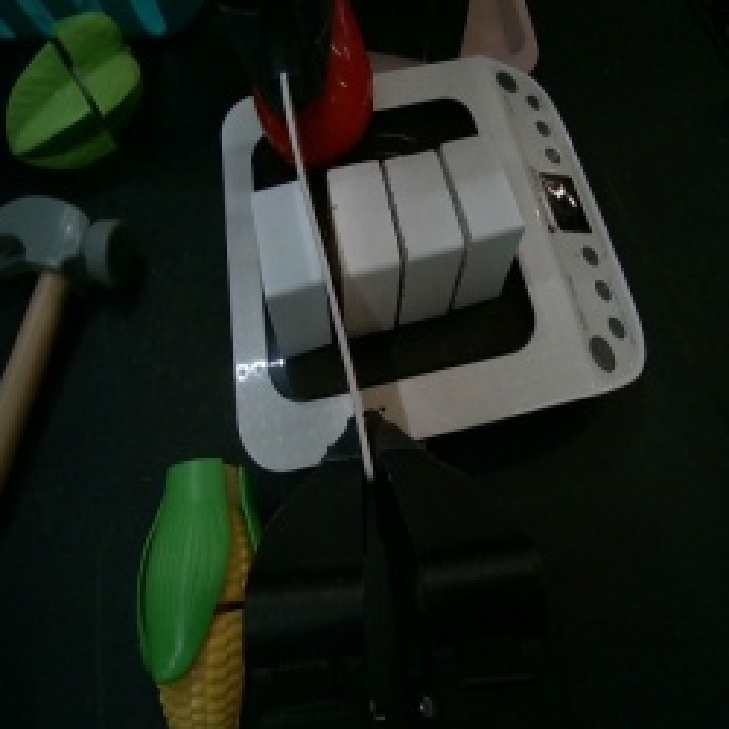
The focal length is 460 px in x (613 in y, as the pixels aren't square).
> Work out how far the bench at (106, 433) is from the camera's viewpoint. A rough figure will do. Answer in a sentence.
The bench at (106, 433) appears at a camera distance of 20 centimeters.
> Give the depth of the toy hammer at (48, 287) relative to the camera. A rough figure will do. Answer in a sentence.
By my estimate, the toy hammer at (48, 287) is 21 centimeters from the camera.
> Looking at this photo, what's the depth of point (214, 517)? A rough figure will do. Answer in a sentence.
Seen from the camera, point (214, 517) lies at a depth of 15 centimeters.
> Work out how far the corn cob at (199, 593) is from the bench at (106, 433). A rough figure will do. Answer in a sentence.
The corn cob at (199, 593) and the bench at (106, 433) sit about 9 centimeters from each other.
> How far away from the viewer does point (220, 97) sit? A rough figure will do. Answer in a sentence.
Seen from the camera, point (220, 97) lies at a depth of 27 centimeters.
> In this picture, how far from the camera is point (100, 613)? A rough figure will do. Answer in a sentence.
Point (100, 613) is at a depth of 18 centimeters.
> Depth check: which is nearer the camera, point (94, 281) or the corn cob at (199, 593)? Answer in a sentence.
Point (94, 281) and the corn cob at (199, 593) differ in depth, and the closer of them is the corn cob at (199, 593).
